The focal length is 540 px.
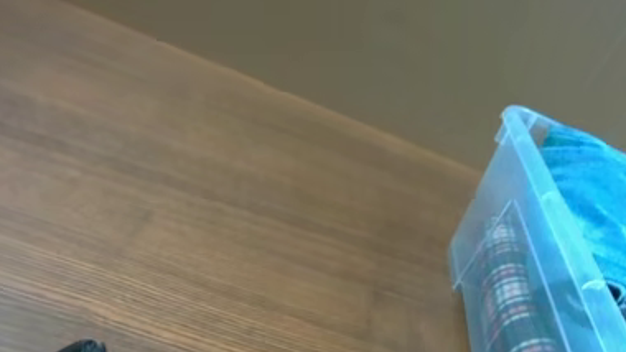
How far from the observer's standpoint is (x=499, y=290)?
0.35m

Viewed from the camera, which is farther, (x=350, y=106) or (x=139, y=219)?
(x=350, y=106)

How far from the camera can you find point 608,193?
0.39 meters

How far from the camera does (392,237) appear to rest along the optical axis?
17.89 inches

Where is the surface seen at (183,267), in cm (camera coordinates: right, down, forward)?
(-8.0, 5.7, 34.5)

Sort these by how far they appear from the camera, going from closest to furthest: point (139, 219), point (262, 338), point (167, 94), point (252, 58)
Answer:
1. point (262, 338)
2. point (139, 219)
3. point (167, 94)
4. point (252, 58)

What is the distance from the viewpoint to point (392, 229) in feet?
1.53

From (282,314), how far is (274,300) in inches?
0.49

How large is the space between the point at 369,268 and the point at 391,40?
0.28 m

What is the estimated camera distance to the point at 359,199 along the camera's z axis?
0.49 m

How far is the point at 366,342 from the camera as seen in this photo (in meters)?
0.34

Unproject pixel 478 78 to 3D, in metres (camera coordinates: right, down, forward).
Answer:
(0.187, -0.111, 0.589)

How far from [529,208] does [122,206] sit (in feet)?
0.88

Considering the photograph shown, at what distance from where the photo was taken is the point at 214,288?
1.112 feet

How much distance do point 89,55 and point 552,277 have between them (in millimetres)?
453

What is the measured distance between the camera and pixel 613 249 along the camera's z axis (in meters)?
0.35

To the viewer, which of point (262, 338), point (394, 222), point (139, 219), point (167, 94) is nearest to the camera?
point (262, 338)

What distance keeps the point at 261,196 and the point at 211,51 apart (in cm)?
24.7

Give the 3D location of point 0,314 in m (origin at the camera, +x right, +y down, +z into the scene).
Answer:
(-0.151, 0.068, 0.276)

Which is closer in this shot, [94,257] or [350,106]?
[94,257]

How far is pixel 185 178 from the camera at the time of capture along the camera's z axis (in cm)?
42.0

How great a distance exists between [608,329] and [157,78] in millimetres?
453
